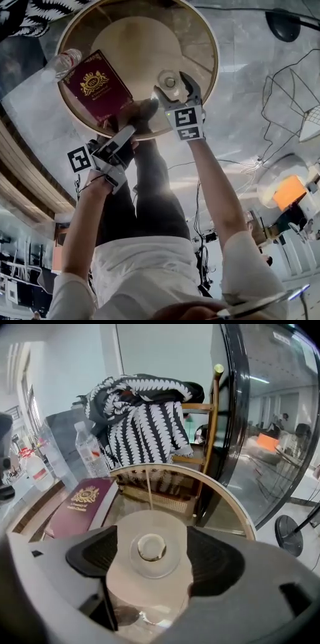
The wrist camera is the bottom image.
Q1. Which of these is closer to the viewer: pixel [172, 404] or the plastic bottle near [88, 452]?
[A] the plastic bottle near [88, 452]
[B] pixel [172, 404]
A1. A

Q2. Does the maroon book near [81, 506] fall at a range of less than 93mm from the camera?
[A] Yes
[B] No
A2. B

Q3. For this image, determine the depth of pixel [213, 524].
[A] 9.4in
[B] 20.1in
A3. B

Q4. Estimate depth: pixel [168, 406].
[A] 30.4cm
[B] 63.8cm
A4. A

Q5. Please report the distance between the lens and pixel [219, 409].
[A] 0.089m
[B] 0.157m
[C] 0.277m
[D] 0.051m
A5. C

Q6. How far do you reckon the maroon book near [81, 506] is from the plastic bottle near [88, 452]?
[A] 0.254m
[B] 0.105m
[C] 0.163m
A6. C

